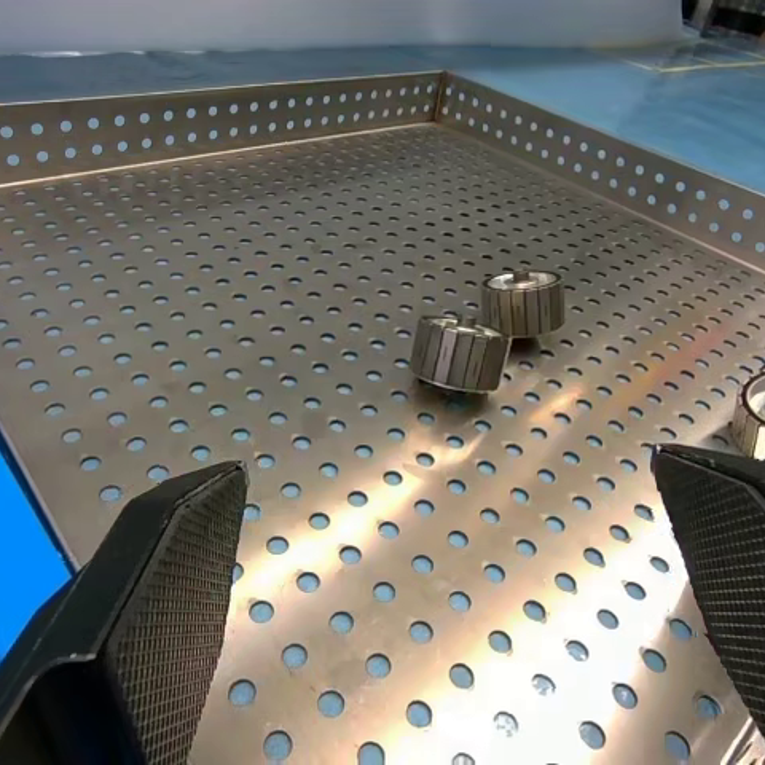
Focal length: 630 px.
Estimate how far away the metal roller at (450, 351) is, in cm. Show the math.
Physical size ~ 3.5 cm
Endpoints: (413, 345), (504, 361)
Size in pixels = sqrt((504 - 413)**2 + (361 - 345)**2) = 92 px
Depth = focal length * physical size / size in pixels = 630 * 3.5 / 92 = 24.0 cm
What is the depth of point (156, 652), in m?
0.069
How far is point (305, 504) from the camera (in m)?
0.199
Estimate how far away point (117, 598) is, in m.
0.064
